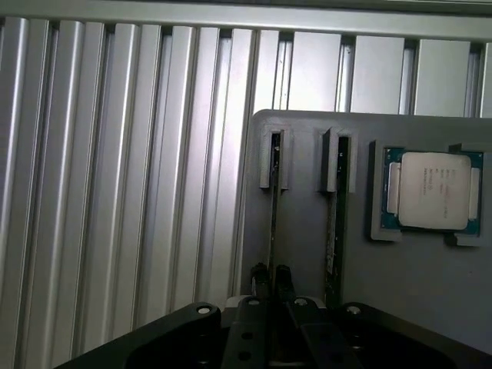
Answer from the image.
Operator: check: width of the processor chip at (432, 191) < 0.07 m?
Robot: yes
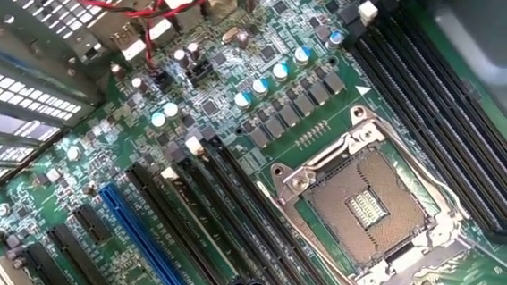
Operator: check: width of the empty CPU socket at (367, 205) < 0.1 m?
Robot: yes
